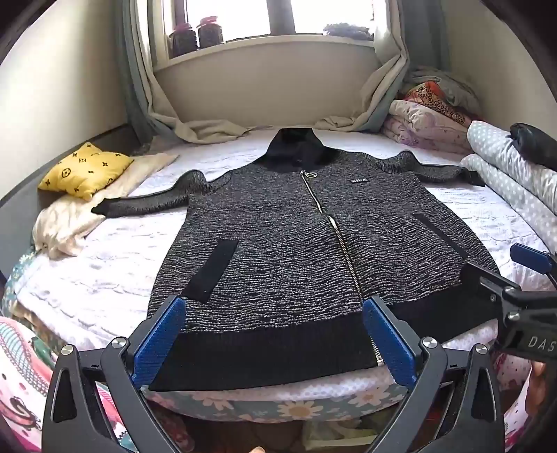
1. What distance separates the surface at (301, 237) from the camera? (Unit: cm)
Around 31.3 centimetres.
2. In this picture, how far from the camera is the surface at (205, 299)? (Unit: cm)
Approximately 23.6 centimetres.
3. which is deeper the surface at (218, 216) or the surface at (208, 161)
It would be the surface at (208, 161).
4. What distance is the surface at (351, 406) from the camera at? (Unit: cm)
I'd say 16.5 centimetres.
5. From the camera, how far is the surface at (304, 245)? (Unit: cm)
Somewhere near 30.2 centimetres.
